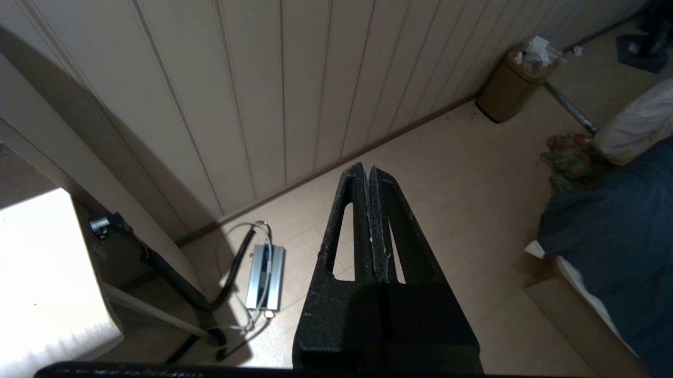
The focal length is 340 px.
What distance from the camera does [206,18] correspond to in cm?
61.5

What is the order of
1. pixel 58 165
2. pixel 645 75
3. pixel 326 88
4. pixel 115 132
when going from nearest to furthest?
pixel 58 165, pixel 115 132, pixel 326 88, pixel 645 75

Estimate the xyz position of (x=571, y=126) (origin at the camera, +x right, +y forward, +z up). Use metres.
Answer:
(1.266, 1.806, 0.334)

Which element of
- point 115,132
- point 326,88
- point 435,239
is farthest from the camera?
point 435,239

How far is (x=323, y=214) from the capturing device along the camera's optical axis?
1374 millimetres

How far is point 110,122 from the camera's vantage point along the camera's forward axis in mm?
664

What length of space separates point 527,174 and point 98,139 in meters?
1.682

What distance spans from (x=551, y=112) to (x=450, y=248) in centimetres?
105.3

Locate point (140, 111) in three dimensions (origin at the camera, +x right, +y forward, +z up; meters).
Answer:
(-0.399, 0.683, 0.156)

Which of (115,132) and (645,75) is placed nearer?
(115,132)

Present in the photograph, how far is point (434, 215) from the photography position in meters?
1.426

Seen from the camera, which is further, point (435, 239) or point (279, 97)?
point (435, 239)

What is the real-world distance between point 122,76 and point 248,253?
0.795 metres

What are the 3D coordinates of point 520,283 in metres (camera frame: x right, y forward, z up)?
(0.753, 1.373, -0.389)

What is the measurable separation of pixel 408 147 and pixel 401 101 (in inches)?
11.00

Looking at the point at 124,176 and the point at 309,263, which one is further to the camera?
the point at 309,263

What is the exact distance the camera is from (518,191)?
1562mm

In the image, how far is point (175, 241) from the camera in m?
1.165

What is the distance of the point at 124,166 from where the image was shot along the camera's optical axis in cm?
76.7

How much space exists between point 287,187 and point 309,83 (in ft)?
1.674

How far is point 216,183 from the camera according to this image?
102.4cm

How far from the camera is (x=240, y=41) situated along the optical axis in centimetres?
69.1

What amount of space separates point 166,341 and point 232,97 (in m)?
0.873
